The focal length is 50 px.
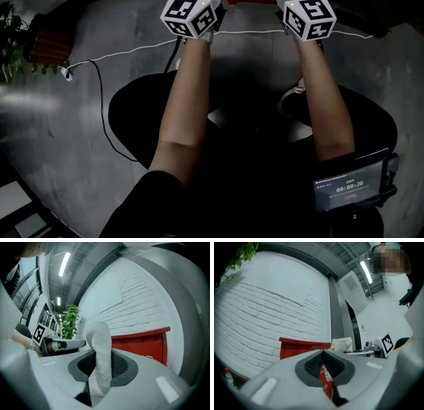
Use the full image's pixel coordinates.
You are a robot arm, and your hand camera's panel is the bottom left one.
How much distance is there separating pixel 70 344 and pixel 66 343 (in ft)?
0.036

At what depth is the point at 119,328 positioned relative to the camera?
514mm

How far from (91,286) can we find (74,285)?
1.127 meters

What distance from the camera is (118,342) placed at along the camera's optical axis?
9.53 inches

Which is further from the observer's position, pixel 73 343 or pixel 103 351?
pixel 73 343

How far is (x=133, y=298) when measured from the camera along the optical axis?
1.498 feet

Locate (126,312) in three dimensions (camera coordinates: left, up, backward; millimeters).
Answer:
(-233, 133, -496)

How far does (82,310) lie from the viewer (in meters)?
1.880

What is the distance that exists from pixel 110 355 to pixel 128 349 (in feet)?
0.527

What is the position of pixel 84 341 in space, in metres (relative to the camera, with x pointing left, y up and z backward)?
(0.066, -0.055, -0.151)

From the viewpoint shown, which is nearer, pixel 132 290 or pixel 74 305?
pixel 132 290

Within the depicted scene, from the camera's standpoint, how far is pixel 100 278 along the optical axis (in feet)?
4.560

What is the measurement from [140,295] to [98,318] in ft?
2.295

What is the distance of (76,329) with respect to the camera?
128.7 centimetres

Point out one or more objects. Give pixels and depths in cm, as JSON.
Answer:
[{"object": "white cloth", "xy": [100, 350], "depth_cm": 7.8}]

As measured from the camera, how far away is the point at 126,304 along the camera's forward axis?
512mm

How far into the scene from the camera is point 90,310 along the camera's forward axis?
1.227 meters

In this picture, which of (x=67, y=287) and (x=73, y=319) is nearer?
(x=73, y=319)
